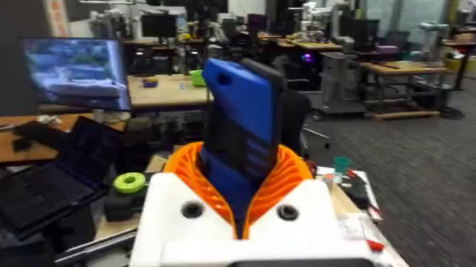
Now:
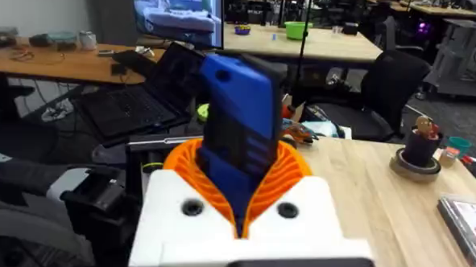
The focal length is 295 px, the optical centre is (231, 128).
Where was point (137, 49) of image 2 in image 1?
[41, 119]
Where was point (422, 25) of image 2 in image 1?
[307, 55]
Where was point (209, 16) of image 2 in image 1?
[113, 83]
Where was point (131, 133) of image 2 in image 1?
[48, 218]
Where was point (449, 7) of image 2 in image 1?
[322, 42]
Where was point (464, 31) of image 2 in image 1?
[336, 61]
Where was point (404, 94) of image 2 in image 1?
[298, 124]
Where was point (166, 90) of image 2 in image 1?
[79, 165]
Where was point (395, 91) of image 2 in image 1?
[291, 122]
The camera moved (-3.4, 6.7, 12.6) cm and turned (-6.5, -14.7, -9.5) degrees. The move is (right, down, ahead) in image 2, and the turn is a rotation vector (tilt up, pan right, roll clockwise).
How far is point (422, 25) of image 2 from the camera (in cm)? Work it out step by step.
Match in image 1: (307, 55)
Lens distortion: small
With the camera's turn undone = (307, 55) rotated by (6.5, 14.7, 9.5) degrees = (416, 30)
Shift in x = 416 - 422 = -6 px, too small to triangulate
Estimated depth ≈ 395.9 cm
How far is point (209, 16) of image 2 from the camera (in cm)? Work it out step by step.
Match in image 1: (113, 83)
Lens distortion: small
With the camera's turn undone = (113, 83) rotated by (6.5, 14.7, 9.5) degrees = (203, 40)
Shift in y = 40 - 16 = 24 px
Pixels from centre = 40 - 128 = -88 px
Depth = (focal length × move down - pixels from centre × move ahead) / shift = (295 × 6.7 - (-88) × 12.6) / 24 = (1976.5 - (-1108.8)) / 24 = 3085.3 / 24 = 128.6 cm
